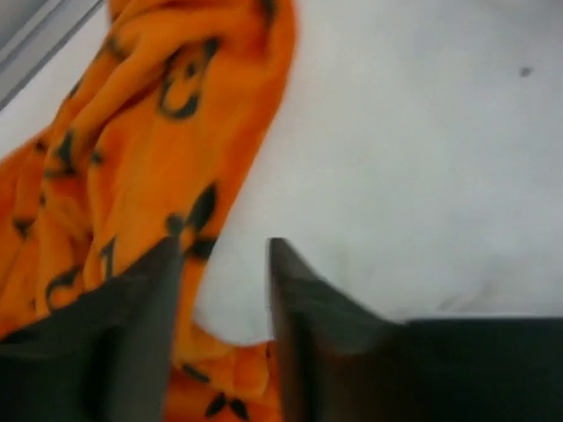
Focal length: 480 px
point x=376, y=33 z-depth - 27 cm
point x=185, y=283 observed depth - 26 cm
point x=326, y=214 z distance from camera - 27 cm
